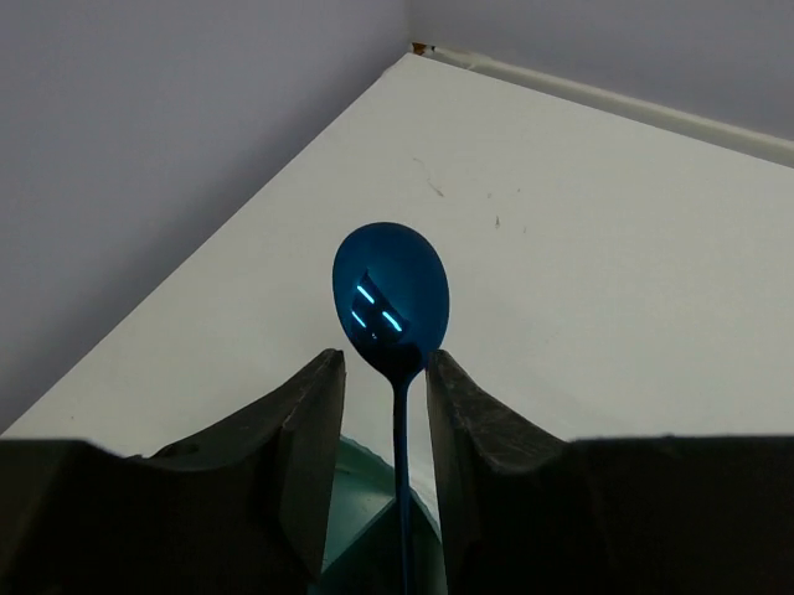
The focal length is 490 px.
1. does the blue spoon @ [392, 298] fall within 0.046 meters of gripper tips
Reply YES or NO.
YES.
